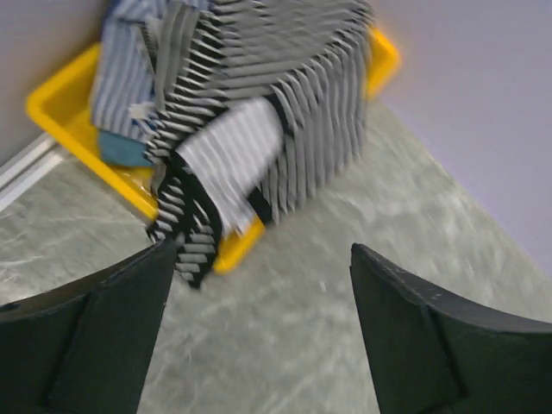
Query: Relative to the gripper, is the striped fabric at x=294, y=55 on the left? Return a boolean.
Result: False
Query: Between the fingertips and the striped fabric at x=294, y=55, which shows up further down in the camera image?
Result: The fingertips
